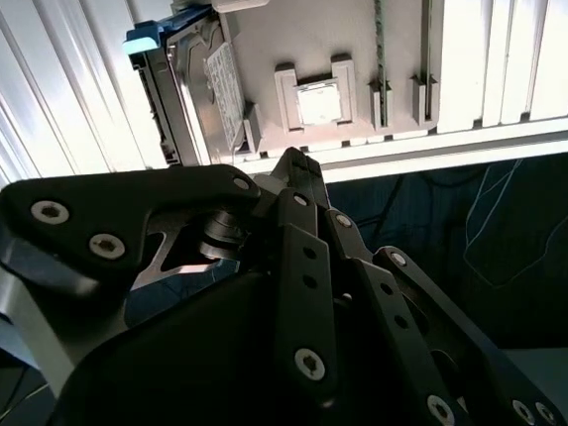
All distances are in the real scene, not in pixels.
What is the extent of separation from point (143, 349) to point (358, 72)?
1.023 ft

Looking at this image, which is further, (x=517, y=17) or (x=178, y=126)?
(x=517, y=17)

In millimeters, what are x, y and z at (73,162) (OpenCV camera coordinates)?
(-218, -52, 397)

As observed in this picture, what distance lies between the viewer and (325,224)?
0.404ft

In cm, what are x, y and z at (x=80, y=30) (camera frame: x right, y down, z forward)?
(-17.4, -15.6, 32.4)

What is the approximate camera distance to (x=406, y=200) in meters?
1.354

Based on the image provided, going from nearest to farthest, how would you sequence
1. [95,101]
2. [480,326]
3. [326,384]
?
[326,384], [95,101], [480,326]

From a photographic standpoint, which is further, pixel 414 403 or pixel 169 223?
pixel 169 223

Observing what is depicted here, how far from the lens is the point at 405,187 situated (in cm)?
132.7

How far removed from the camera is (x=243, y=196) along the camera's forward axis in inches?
4.29

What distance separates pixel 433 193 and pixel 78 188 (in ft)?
4.506

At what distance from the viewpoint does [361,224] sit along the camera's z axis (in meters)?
1.406

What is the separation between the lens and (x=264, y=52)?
322 mm

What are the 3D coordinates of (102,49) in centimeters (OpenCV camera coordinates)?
(-15.8, -14.3, 33.2)

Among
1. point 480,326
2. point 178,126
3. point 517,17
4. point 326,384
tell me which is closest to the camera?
point 326,384

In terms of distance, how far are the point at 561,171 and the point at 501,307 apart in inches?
24.40

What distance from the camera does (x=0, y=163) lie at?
0.401 meters

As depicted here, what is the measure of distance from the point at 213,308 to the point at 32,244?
0.111ft

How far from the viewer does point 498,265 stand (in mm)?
1501

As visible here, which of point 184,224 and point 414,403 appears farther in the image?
point 184,224

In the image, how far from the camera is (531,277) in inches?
60.32

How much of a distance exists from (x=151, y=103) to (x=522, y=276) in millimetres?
1684

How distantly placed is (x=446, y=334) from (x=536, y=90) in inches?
12.70
